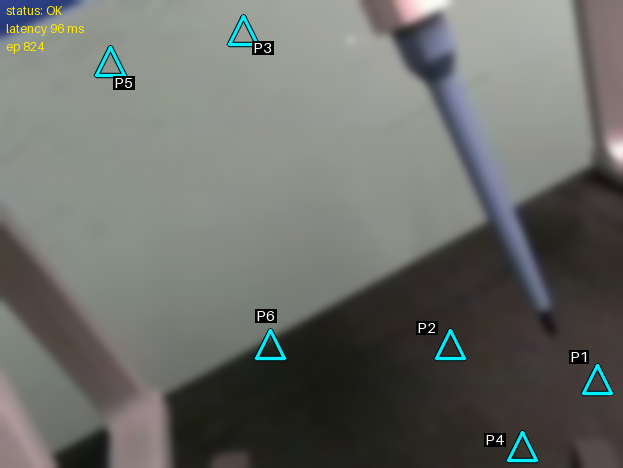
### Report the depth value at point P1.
I'd say 0.313 m.

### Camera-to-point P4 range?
The camera is 0.303 m from point P4.

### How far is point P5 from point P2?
The distance is about 0.391 m.

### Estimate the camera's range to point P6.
Around 0.437 m.

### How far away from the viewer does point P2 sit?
Estimated at 0.371 m.

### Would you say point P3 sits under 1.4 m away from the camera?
Yep.

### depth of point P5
Estimated at 0.638 m.

